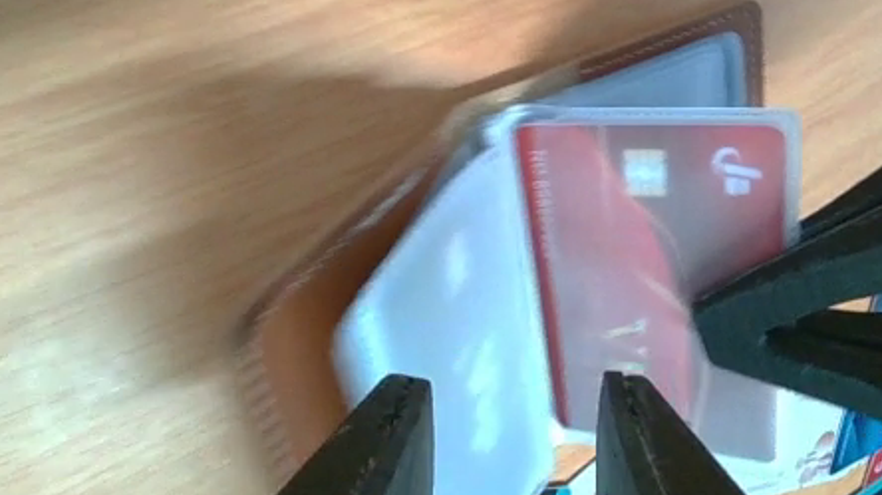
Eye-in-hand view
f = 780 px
* **the red card seen at (606,247) approach depth from the gripper tips:** 7.0 centimeters
* **the red card seen at (606,247) lateral offset from the gripper axis:** 1.9 centimeters to the right
